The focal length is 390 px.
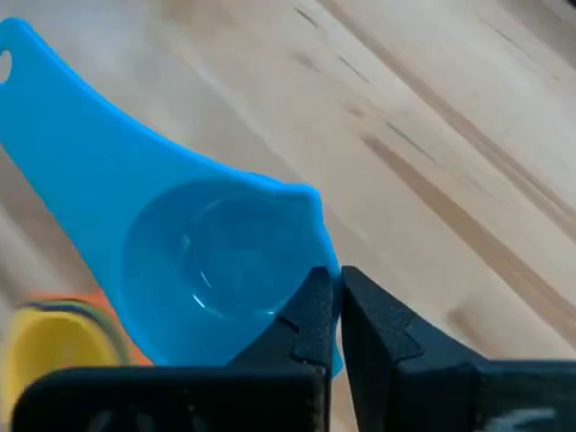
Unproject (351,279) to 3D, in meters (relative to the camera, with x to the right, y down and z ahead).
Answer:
(0.016, 0.016, 0.096)

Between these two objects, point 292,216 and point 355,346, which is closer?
point 355,346

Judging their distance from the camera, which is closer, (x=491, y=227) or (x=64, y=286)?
(x=491, y=227)

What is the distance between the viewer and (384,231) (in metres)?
0.243

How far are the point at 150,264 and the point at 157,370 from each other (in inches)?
3.36

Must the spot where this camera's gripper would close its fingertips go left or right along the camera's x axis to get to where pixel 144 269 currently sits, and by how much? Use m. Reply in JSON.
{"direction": "left", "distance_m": 0.056}

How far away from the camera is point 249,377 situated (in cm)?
3.5

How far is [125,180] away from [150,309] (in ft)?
0.126

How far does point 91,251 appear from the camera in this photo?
4.34 inches

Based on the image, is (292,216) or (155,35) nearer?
(292,216)

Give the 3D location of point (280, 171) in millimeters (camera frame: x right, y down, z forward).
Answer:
(-5, -30, 257)

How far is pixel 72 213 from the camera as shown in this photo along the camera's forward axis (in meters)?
0.108

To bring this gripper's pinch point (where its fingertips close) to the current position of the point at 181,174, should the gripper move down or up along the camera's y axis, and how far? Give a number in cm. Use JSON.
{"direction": "up", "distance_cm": 3.0}

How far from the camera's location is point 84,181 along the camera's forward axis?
10.7 cm

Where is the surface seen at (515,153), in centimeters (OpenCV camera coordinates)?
(13.6, -3.8, 22.8)

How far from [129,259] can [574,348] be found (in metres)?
0.247

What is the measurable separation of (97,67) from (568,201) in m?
0.324

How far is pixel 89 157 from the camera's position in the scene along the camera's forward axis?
10.6 cm

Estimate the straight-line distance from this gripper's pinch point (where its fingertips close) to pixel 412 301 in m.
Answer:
0.149

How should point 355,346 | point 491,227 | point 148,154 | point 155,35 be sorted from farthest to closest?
point 155,35, point 491,227, point 148,154, point 355,346

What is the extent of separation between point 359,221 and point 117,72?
0.662 ft

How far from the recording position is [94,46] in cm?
28.6

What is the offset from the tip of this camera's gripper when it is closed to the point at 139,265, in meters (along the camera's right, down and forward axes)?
(-0.057, -0.005, 0.006)

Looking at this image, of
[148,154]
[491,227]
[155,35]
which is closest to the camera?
[148,154]

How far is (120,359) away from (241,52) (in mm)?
203

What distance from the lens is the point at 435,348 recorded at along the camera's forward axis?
62mm

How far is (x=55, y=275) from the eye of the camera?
28.9cm
